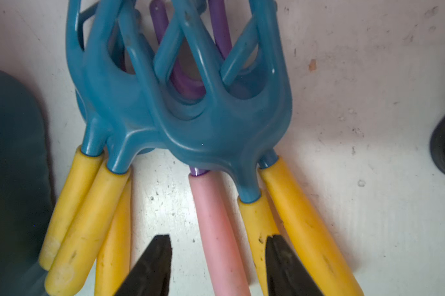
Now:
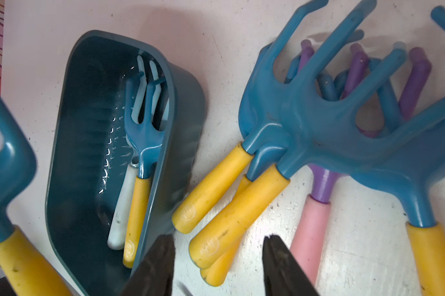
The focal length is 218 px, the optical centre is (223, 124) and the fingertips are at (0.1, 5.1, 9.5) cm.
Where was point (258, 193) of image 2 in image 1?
[96, 200]
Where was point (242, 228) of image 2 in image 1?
[94, 242]
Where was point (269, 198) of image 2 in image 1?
[111, 201]
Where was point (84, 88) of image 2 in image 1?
out of view
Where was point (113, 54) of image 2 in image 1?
out of view
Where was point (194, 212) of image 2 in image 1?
[58, 244]
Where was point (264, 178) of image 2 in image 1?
[97, 181]
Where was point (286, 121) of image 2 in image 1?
[102, 110]
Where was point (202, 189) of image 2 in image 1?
[58, 215]
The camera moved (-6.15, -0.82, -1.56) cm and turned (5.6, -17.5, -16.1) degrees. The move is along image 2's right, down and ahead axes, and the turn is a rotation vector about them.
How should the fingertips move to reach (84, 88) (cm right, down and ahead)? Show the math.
Same point in image 1: out of view, so can't triangulate
Estimated depth ≈ 26.4 cm
Right of the camera ≈ -16.9 cm
Down from the camera ≈ -4.1 cm
Offset = (right, down, depth) - fingertips = (-16.9, -4.1, 26.4) - (0.1, 5.1, 9.5) = (-17.0, -9.2, 16.9) cm
Would the fingertips close on that exact spot? no
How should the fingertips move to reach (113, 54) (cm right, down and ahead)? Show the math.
Same point in image 1: out of view, so can't triangulate
Estimated depth ≈ 25.4 cm
Right of the camera ≈ -12.9 cm
Down from the camera ≈ -7.7 cm
Offset = (right, down, depth) - fingertips = (-12.9, -7.7, 25.4) - (0.1, 5.1, 9.5) = (-13.0, -12.8, 15.9) cm
Would the fingertips close on that exact spot? no
